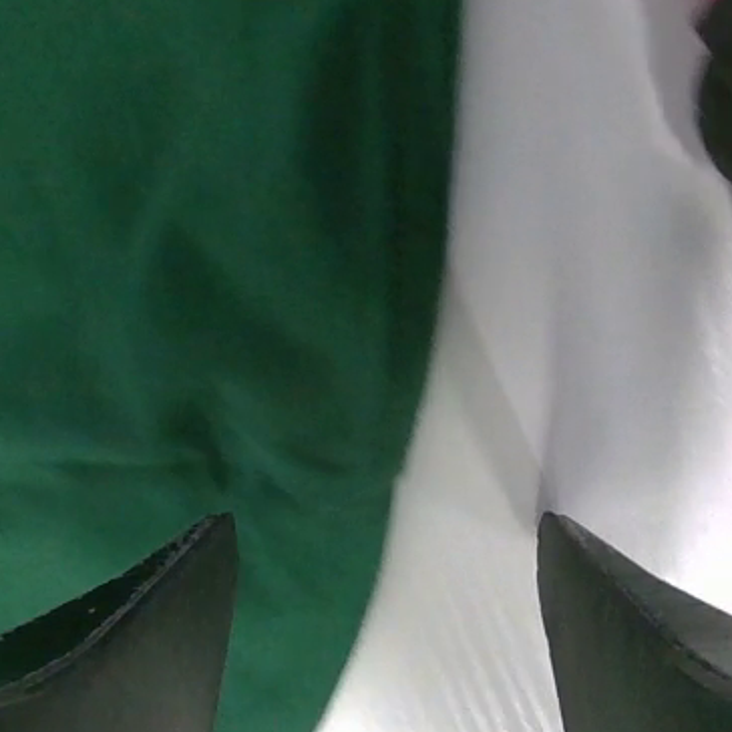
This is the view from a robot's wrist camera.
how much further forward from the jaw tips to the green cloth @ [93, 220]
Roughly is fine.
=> 4 centimeters forward.
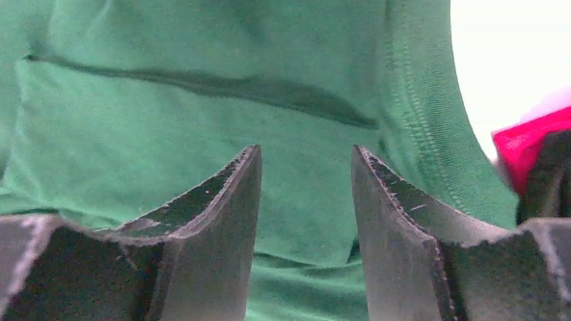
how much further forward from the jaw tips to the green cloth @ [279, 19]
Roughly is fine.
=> 6 centimeters forward.
